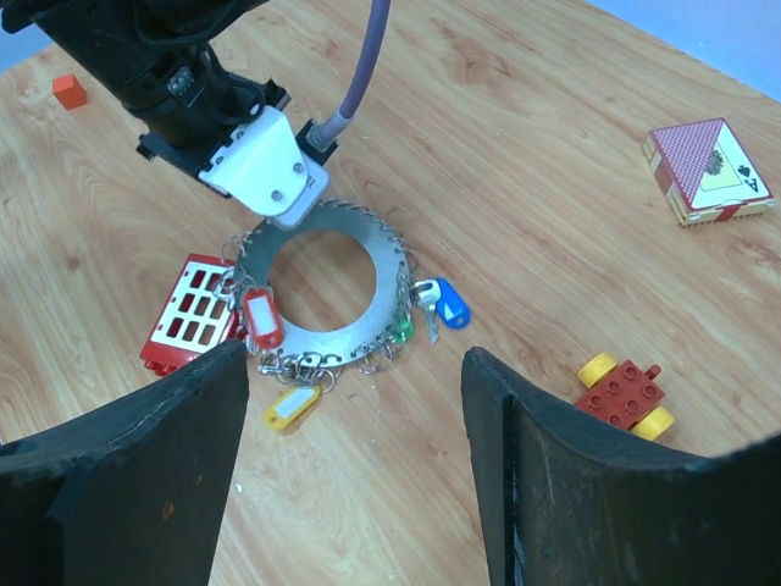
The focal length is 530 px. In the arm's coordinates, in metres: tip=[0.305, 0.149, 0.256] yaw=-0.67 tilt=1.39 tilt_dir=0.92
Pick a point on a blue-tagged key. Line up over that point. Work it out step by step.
Blue-tagged key: pixel (453, 310)
Going straight down, the gripper lands at: (403, 490)
Offset right in the picture ≈ 0.042 m
Offset up in the picture ≈ 0.125 m
Picture right, in the arm's axes = (cos(yaw), sin(yaw)) = (cos(-0.67), sin(-0.67)) = (0.784, -0.621)
Picture up, in the arm's axes = (-sin(yaw), cos(yaw)) = (0.621, 0.784)
Move = offset right × picture right + offset up × picture up = 0.042 × (0.784, -0.621) + 0.125 × (0.621, 0.784) = (0.111, 0.072) m
Goal = tip + move = (0.305, 0.149) + (0.111, 0.072) = (0.416, 0.221) m
Distance to move = √(0.111² + 0.072²) = 0.132 m
Lined up before the move (within 0.02 m)? 0.132 ≥ 0.02, so no
